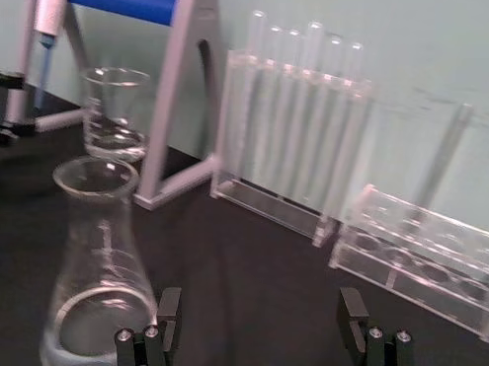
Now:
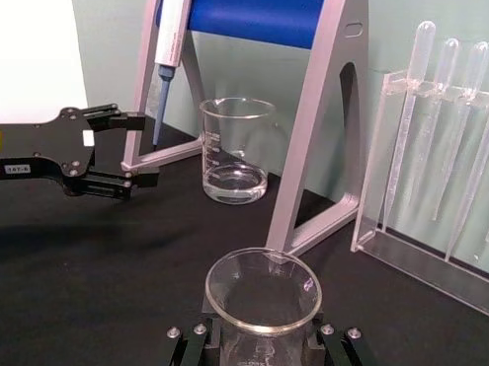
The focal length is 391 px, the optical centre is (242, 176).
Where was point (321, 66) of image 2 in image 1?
[179, 41]
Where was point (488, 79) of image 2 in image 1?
[299, 57]
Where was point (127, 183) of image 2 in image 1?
[6, 131]
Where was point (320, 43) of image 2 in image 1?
[177, 22]
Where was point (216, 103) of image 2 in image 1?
[97, 72]
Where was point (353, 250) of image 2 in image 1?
[212, 195]
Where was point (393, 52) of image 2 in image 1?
[244, 35]
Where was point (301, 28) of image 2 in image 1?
[164, 8]
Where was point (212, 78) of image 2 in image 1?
[97, 50]
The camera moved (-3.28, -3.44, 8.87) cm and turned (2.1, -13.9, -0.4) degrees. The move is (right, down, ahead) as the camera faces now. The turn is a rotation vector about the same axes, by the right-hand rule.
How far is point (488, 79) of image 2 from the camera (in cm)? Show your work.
In image 1: (299, 57)
Lens distortion: small
Without the rotation = (299, 57) rotated by (-2.1, 13.9, 0.4) degrees = (401, 66)
Shift in x = 401 - 488 = -87 px
Pixels from centre = 401 - 242 = 159 px
Depth = (focal length × move right - pixels from centre × move ahead) / shift = (391 × (-3.28) - 159 × 8.87) / (-87) = (-1282.48 - 1410.33) / (-87) = -2692.81 / (-87) = 31.0 cm
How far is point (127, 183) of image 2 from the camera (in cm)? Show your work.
In image 1: (6, 131)
Lens distortion: small
Without the rotation = (6, 131) rotated by (-2.1, 13.9, 0.4) degrees = (122, 148)
Shift in y = 148 - 183 = -35 px
Pixels from centre = 148 - 176 = -28 px
Depth = (focal length × move down - pixels from centre × move ahead) / shift = (391 × (-3.44) - (-28) × 8.87) / (-35) = (-1345.04 - (-248.36)) / (-35) = -1096.68 / (-35) = 31.3 cm
